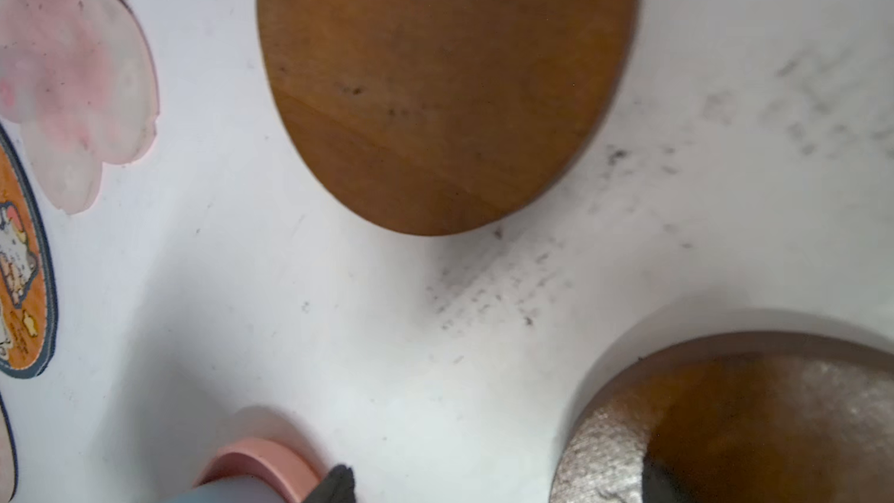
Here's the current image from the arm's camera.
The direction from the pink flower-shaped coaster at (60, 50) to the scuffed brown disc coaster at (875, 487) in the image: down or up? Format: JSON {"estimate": "down"}
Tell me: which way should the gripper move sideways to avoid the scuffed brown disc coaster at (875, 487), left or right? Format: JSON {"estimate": "left"}
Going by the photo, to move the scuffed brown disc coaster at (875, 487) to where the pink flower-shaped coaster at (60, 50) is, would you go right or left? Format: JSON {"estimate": "left"}
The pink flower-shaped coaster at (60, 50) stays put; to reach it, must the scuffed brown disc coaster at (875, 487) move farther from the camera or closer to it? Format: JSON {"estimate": "farther"}
